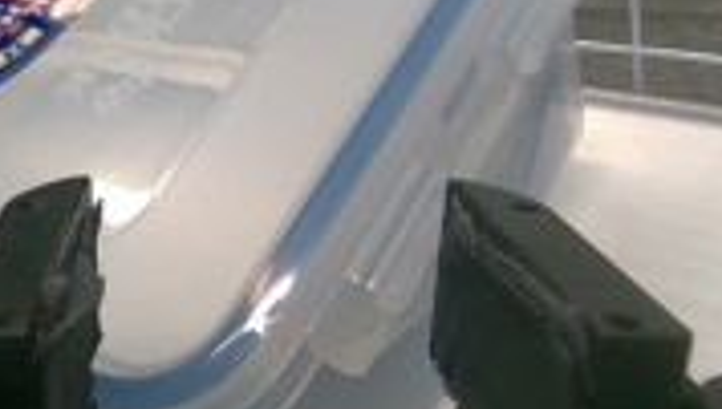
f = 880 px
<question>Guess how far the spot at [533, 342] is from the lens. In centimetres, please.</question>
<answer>Approx. 8 centimetres</answer>
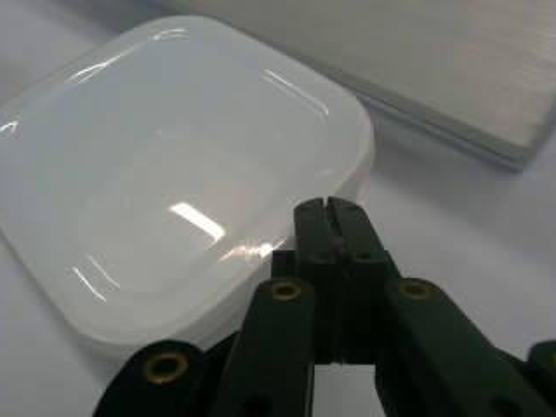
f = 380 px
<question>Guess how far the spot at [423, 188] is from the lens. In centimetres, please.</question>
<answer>Approx. 18 centimetres</answer>
